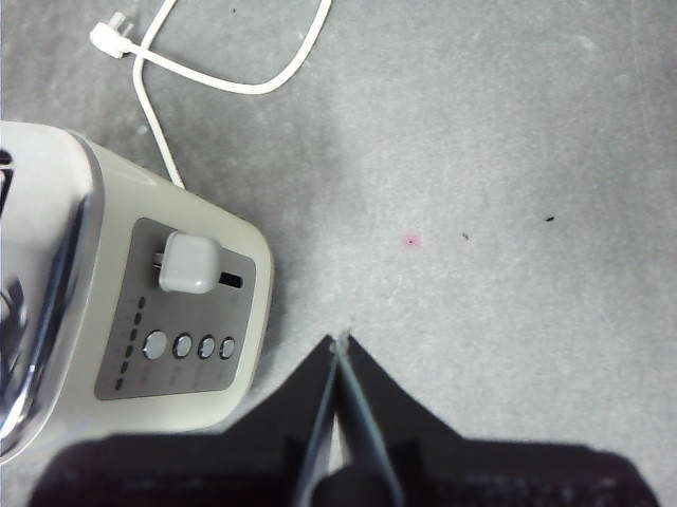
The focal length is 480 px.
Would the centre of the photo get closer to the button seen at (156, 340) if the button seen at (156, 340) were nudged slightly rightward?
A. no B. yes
B
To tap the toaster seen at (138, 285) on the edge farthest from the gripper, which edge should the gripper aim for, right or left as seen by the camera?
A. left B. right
A
